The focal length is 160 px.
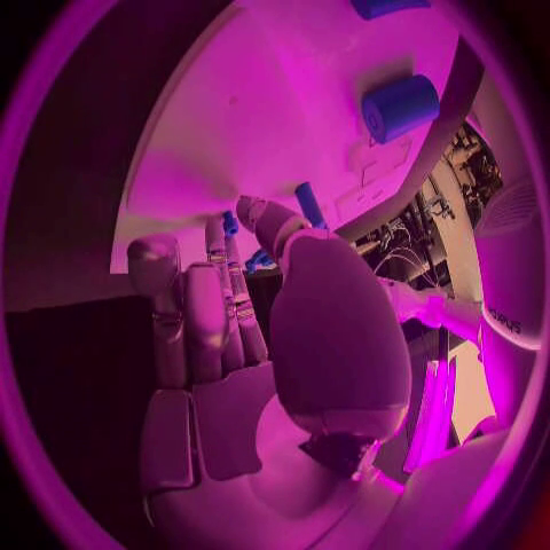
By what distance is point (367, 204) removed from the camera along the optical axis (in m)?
0.276

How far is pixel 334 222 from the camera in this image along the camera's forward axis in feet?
0.982

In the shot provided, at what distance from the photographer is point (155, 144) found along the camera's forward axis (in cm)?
5.8

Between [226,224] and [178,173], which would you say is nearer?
[178,173]

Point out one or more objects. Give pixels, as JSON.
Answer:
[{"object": "cylinder", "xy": [399, 107]}]

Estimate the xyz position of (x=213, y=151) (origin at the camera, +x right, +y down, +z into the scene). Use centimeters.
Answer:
(-3.7, -6.4, 8.3)

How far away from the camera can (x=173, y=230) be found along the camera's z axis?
0.409 feet

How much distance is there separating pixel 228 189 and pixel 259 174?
2.8 cm

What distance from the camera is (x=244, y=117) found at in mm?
72

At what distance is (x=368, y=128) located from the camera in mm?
93

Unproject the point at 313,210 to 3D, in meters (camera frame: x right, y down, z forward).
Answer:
(0.037, -0.047, 0.130)

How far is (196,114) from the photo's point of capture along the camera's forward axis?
0.189 ft

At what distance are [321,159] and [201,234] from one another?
0.449 ft

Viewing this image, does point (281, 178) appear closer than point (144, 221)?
No

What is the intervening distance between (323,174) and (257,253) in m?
0.158

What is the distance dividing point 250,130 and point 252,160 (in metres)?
0.024

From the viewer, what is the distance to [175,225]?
0.120 m

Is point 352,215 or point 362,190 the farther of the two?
point 352,215
